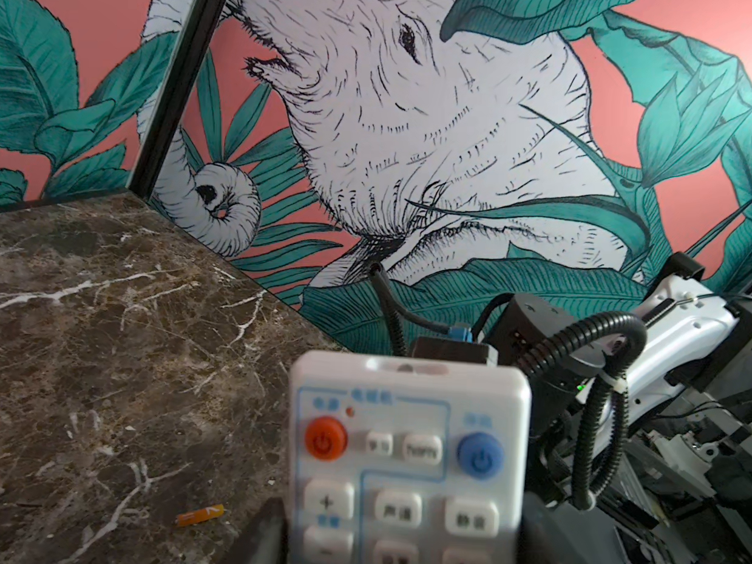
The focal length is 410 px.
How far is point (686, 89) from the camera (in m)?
0.618
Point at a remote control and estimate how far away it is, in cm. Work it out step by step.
Location: (406, 431)
Edges: (289, 504), (520, 511)
Apparent size = √((520 − 289)² + (511 − 504)²) = 231 px
Actual size ≈ 4.7 cm
Depth = focal length × actual size / apparent size = 410 × 4.7 / 231 = 8.3 cm
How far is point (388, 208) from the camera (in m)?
0.750
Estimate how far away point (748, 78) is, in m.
0.600
